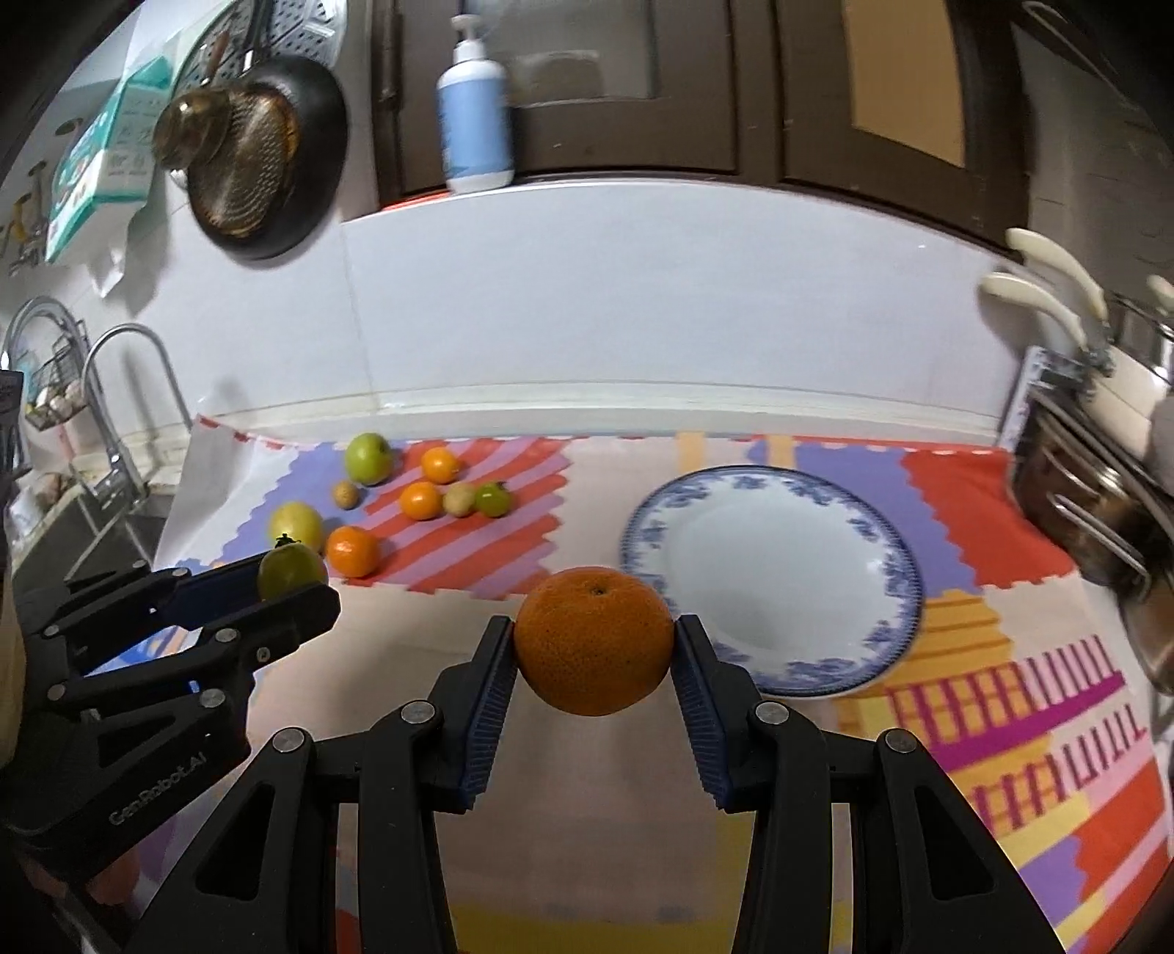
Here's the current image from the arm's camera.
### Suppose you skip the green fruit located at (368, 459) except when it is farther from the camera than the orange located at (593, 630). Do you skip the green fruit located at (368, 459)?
no

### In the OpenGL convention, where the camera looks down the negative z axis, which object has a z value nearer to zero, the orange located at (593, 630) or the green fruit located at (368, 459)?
the orange

